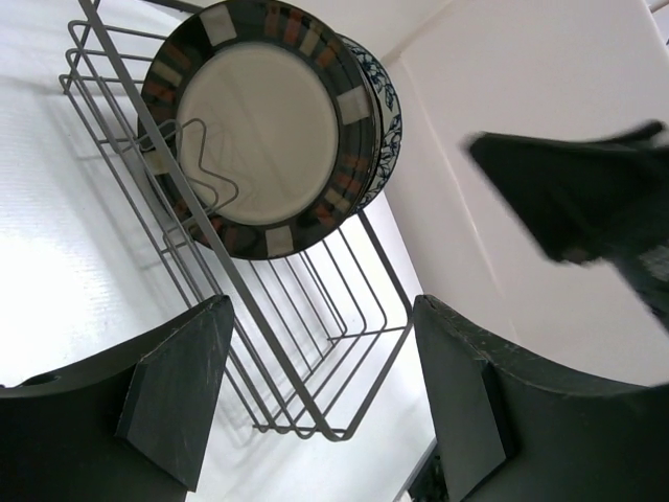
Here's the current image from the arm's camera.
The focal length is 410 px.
Of pixel column 523, row 75 and pixel column 259, row 153, the camera is closer to pixel column 259, row 153.
As far as I can tell, pixel column 533, row 192 is 22.0 cm from the camera.
The distance from the camera to pixel column 329, row 50 is 34.6 cm.
Measured from the camera, pixel column 400, row 229 is 96.9 cm away.
